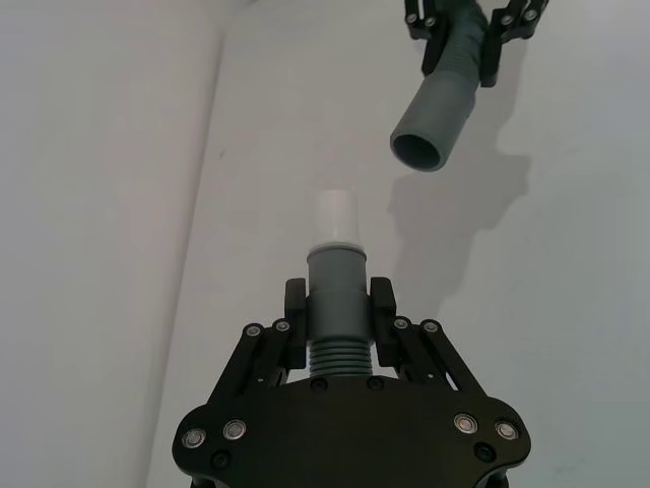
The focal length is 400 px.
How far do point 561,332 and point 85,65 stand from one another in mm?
516

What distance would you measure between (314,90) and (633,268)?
38.7 cm

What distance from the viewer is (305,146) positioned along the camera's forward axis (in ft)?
1.422

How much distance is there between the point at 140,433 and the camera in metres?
0.307

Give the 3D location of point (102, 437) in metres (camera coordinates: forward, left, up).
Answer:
(0.328, 0.184, -0.159)

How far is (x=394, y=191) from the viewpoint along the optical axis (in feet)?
1.111

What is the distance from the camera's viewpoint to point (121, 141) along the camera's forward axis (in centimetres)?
46.5

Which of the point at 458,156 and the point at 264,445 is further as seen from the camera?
the point at 458,156

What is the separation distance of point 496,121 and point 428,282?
162 millimetres

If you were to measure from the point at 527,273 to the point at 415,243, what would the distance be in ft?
0.260

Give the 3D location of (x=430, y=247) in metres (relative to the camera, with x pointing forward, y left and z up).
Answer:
(0.291, -0.077, -0.001)

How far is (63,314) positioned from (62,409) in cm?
7.6

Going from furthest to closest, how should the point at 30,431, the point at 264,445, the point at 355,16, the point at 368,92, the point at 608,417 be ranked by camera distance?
the point at 355,16 > the point at 368,92 > the point at 30,431 > the point at 608,417 > the point at 264,445

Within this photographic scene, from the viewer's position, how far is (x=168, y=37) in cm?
58.4

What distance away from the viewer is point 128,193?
45.4cm

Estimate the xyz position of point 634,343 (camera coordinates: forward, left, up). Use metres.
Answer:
(0.205, -0.161, -0.051)

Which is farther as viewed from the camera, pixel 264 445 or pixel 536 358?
pixel 536 358

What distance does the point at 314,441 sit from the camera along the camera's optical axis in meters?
0.086

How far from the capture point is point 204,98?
62.6 centimetres

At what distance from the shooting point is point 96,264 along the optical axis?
15.21 inches

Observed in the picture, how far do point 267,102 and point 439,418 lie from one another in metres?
0.507

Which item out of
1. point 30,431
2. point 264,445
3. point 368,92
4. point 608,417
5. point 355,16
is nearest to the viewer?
point 264,445

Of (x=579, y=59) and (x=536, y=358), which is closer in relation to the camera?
(x=536, y=358)
